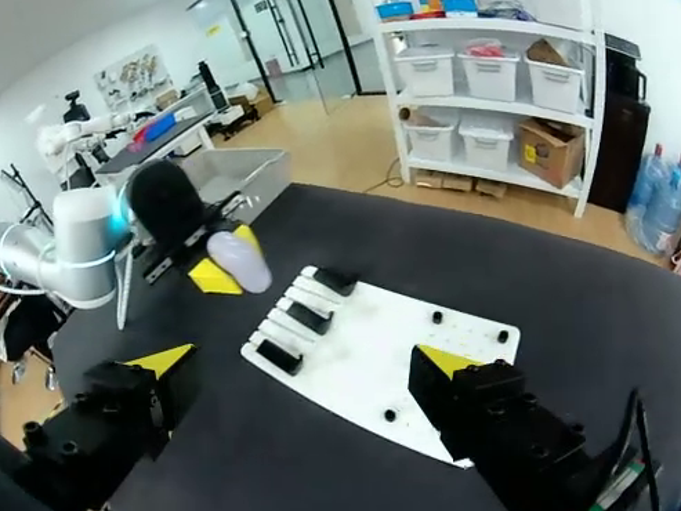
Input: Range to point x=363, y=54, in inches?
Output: 116.6
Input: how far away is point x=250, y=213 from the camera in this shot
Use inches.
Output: 21.1
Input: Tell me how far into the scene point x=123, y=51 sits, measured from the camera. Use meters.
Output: 2.503
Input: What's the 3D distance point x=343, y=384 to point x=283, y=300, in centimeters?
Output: 14.7
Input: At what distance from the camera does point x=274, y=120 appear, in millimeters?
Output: 3409
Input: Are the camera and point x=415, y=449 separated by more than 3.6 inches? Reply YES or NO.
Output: YES
